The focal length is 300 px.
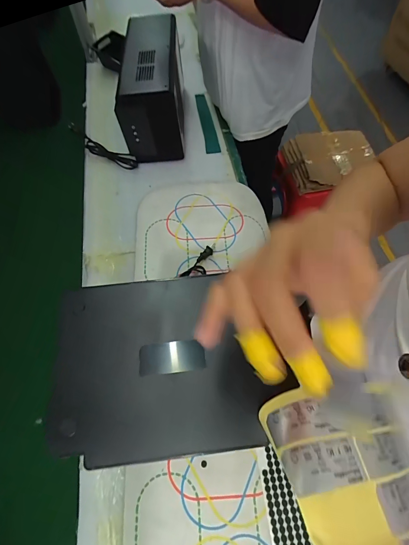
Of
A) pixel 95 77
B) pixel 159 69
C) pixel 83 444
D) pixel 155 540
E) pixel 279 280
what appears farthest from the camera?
pixel 95 77

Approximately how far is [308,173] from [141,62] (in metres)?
0.655

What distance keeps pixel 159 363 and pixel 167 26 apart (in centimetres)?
87.3

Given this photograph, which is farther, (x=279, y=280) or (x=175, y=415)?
(x=175, y=415)

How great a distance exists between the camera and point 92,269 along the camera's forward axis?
0.661 m

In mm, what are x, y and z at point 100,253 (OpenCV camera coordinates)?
(-243, -45, 694)

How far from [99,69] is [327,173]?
0.878m

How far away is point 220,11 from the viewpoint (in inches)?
26.67

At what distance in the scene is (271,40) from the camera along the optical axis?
0.611 m

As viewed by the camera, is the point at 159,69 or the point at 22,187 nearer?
the point at 22,187

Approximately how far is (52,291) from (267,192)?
3.350 ft

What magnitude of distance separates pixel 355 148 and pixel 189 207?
74.8 cm

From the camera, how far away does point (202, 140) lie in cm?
84.5

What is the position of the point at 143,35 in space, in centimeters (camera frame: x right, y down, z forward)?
(-15.4, -59.8, 74.8)

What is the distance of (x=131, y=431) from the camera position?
221 millimetres

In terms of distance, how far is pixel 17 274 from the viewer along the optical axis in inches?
25.57

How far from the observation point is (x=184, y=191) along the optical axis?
78.2cm

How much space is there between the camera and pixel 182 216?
2.429 feet

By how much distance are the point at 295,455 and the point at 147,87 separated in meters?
0.735

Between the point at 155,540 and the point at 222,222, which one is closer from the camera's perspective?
the point at 155,540

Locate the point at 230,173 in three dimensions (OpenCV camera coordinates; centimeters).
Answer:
(7.0, -26.8, 80.6)

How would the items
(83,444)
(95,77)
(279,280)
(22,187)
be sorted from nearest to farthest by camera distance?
(279,280) < (83,444) < (22,187) < (95,77)

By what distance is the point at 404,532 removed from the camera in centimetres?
16.8
